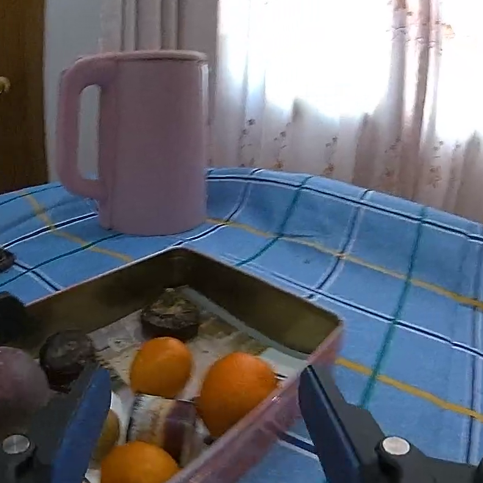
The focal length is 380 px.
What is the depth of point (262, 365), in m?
0.178
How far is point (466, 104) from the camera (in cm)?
134.9
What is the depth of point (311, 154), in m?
1.202
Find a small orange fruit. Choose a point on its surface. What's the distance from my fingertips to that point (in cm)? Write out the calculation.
Where the fingertips would meet: pixel (205, 376), depth ≈ 12.9 cm
Small orange fruit: pixel (162, 363), depth ≈ 20.2 cm
Ahead = object depth - fingertip depth = 20.2 - 12.9 = 7.3 cm
Right of the fingertips ≈ -2.3 cm
Down from the fingertips ≈ 1.4 cm
Total distance = sqrt(ahead^2 + right^2 + down^2) = sqrt(7.3^2 + (-2.3)^2 + 1.4^2) = 7.8 cm
